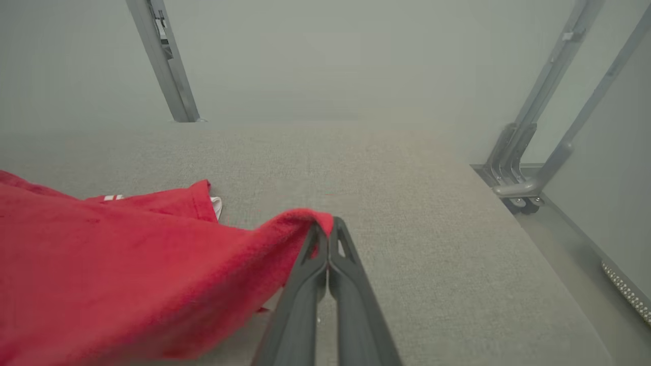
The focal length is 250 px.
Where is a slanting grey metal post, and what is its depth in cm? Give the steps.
Pixel: (179, 105)
Edges: (152, 65), (179, 54)
Size in pixels = sqrt((179 - 152)^2 + (65 - 54)^2) = 29 px
Real size ≈ 7.3 cm
Depth = focal length * real size / size in pixels = 250 * 7.3 / 29 = 62.9 cm
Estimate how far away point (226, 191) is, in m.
0.286
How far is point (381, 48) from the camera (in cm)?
60.2
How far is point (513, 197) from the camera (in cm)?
73.5
